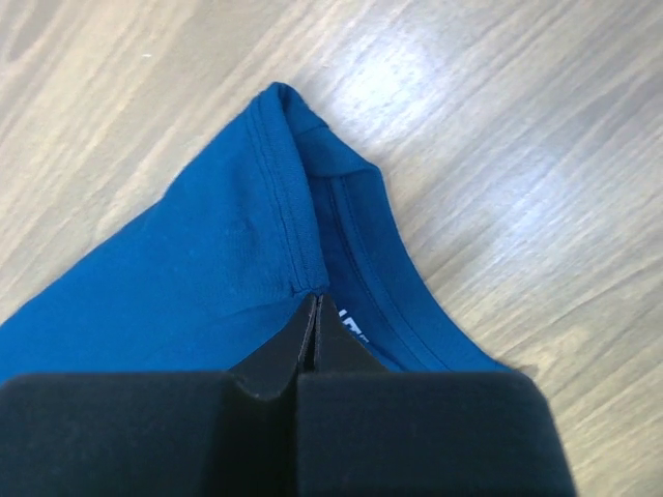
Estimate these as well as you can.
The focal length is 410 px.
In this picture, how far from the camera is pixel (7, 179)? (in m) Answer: 0.208
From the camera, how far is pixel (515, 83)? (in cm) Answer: 17.1
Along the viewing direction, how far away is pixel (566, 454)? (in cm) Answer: 20.8
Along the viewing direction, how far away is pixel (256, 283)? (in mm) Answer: 192
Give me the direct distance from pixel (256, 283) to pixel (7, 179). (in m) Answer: 0.143
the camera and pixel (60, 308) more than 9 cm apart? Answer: Yes.
